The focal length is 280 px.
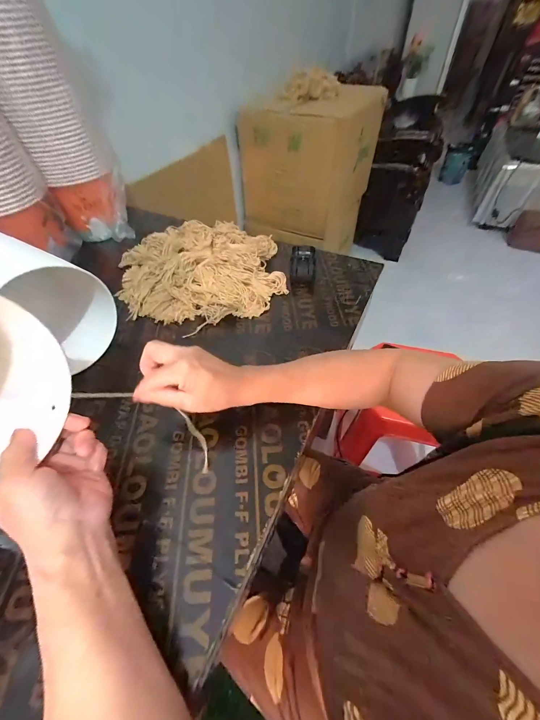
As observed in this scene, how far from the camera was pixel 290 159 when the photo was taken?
52.24 inches

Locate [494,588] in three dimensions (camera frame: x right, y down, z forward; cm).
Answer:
(13.0, 13.2, 16.1)

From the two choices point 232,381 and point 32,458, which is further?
point 232,381

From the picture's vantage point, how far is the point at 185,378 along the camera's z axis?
301mm

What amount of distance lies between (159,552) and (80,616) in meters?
0.094

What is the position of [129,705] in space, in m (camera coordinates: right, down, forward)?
(-0.092, 0.226, 0.182)

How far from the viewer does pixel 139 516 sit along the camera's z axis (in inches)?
12.18

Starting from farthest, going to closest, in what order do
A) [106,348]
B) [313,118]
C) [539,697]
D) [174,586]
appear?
[313,118]
[106,348]
[174,586]
[539,697]

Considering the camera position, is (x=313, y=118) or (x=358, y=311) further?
(x=313, y=118)

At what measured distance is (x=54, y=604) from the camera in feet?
0.645

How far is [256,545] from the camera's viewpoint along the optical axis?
11.33 inches

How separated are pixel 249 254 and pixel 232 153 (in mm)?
871

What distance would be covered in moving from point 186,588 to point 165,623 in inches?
1.13

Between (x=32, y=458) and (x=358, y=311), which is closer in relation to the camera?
(x=32, y=458)

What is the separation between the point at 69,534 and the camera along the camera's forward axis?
0.214m

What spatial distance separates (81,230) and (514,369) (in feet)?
2.752

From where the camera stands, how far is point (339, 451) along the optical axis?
3.206 ft

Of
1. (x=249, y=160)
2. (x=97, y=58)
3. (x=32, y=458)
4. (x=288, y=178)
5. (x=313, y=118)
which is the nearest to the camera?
(x=32, y=458)

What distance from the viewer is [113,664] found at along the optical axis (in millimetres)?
191

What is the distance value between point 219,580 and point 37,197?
686 mm

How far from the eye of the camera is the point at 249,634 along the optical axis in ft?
1.359

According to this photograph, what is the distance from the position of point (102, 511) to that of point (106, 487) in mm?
24

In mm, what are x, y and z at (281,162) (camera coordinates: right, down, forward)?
(54, -930, 1314)
